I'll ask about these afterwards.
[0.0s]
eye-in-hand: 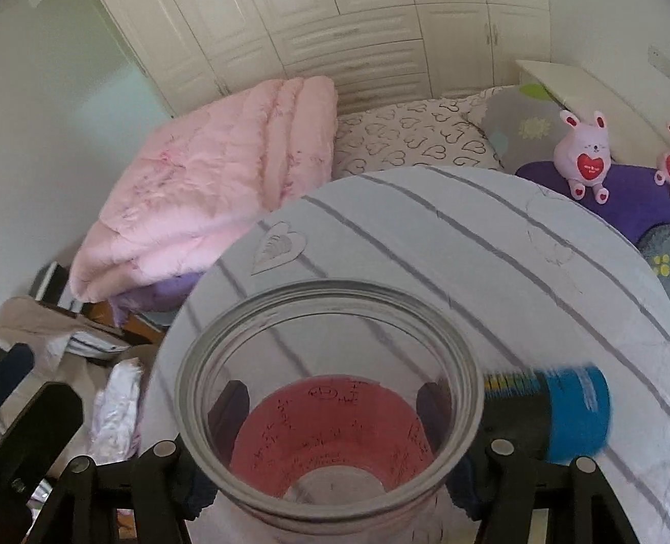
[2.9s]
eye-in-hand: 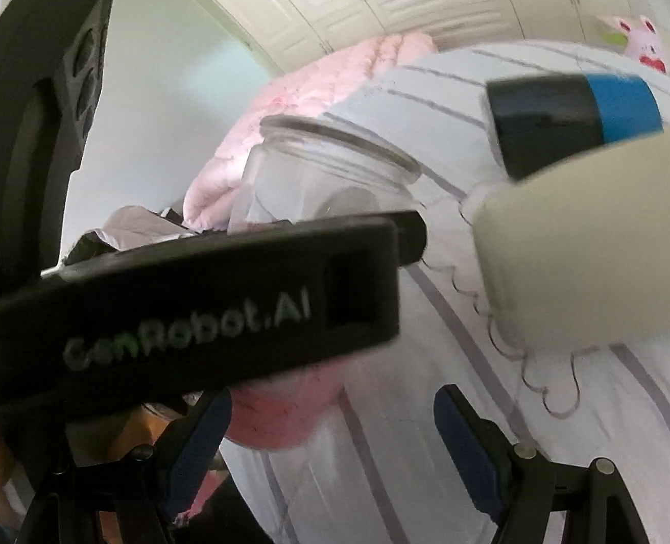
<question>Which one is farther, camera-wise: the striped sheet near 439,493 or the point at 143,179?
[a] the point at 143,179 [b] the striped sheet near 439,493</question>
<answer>[a] the point at 143,179</answer>
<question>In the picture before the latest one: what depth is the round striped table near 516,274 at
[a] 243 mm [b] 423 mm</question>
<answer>[a] 243 mm</answer>
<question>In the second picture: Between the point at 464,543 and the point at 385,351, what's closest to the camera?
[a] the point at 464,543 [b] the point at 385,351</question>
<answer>[a] the point at 464,543</answer>
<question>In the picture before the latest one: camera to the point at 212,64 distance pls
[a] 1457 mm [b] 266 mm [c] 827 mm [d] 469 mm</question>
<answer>[a] 1457 mm</answer>
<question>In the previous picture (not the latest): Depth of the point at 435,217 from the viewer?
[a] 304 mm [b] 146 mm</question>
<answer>[a] 304 mm</answer>
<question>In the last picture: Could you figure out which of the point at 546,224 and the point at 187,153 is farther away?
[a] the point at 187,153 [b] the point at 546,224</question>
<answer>[a] the point at 187,153</answer>
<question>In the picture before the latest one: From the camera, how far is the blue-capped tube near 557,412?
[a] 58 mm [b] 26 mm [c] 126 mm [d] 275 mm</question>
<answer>[c] 126 mm</answer>
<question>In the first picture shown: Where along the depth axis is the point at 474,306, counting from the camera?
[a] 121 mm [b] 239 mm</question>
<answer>[b] 239 mm</answer>
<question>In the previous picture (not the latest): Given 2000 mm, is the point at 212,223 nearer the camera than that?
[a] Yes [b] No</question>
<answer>[a] Yes</answer>
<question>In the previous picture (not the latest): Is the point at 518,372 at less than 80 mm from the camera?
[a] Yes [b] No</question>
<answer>[b] No</answer>
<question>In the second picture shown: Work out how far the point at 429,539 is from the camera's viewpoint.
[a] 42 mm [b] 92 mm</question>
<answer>[b] 92 mm</answer>
